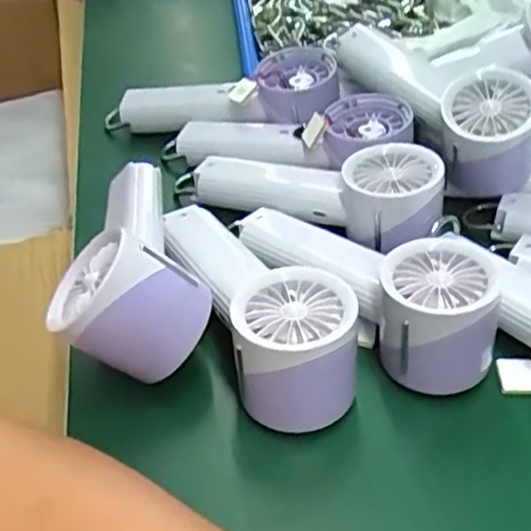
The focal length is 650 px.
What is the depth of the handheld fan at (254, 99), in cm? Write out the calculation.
Opposite edges: (108, 113), (340, 90)
Actual span ≈ 18.6 cm
Apparent span = √((340 − 108)² + (113 − 90)²) = 233 px
Distance = focal length × actual span ÷ apparent span = 650 × 18.6 ÷ 233 = 51.9 cm
